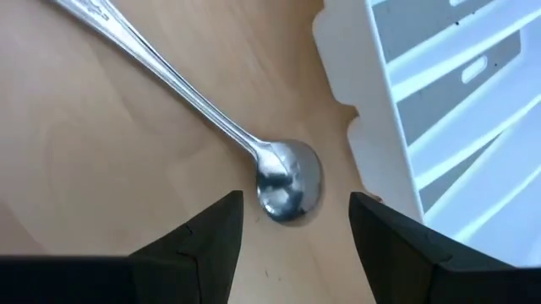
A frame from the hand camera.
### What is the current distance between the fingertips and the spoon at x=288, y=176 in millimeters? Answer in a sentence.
From the end effector fingertips to the spoon at x=288, y=176 it is 27 mm.

